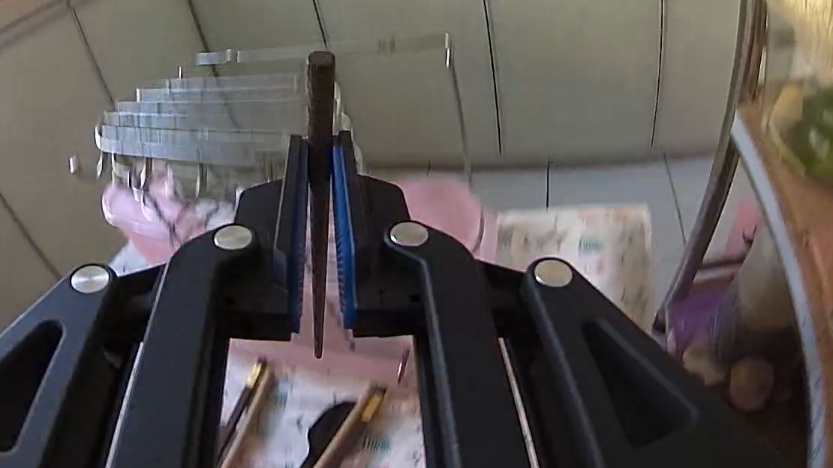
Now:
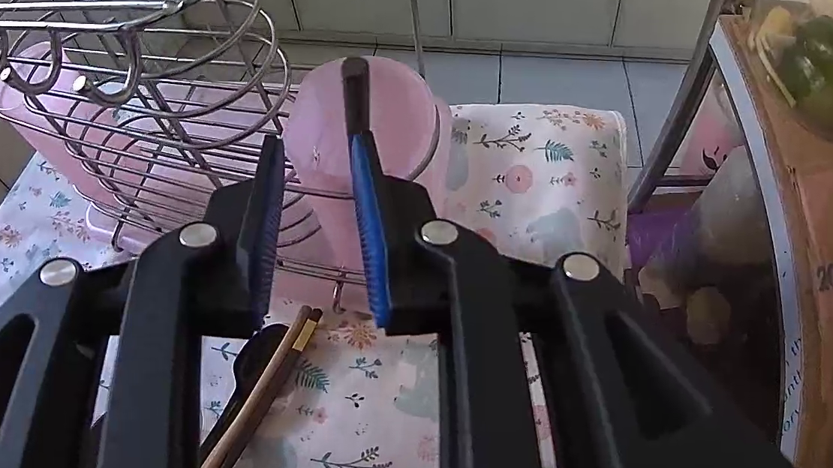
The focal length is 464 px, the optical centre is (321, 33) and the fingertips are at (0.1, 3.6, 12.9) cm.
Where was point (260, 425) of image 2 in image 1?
out of view
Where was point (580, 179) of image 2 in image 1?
[609, 266]
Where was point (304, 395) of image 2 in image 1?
[369, 456]
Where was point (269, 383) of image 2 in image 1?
[339, 447]
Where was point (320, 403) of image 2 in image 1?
[384, 463]
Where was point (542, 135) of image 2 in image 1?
[576, 232]
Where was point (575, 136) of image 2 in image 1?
[605, 229]
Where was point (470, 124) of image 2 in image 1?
[514, 228]
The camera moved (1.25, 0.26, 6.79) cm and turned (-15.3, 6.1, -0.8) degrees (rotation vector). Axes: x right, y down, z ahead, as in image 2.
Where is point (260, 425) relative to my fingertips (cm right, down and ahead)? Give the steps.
Same point in image 1: out of view, so can't triangulate
Estimated depth ≈ 20.2 cm
Right of the camera ≈ -3.7 cm
Down from the camera ≈ 23.6 cm
Offset = (right, down, depth) - fingertips = (-3.7, 23.6, 20.2) - (0.1, 3.6, 12.9) = (-3.8, 20.0, 7.3) cm
Between the fingers? no
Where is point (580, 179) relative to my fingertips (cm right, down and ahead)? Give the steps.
Same point in image 1: (609, 266)
Lens distortion: too large to triangulate
Estimated depth ≈ 27.8 cm
Right of the camera ≈ 18.2 cm
Down from the camera ≈ 10.3 cm
Offset = (right, down, depth) - fingertips = (18.2, 10.3, 27.8) - (0.1, 3.6, 12.9) = (18.1, 6.7, 14.9) cm
Between the fingers? no
